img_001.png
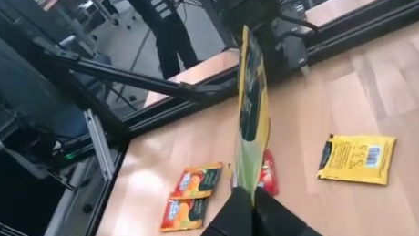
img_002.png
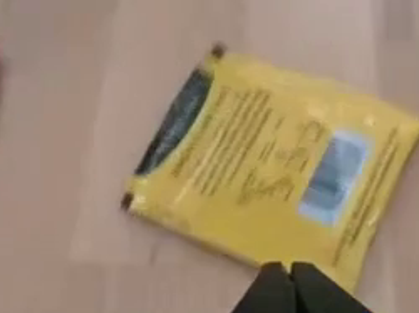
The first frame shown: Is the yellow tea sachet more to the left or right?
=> Right
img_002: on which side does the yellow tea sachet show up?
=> Right
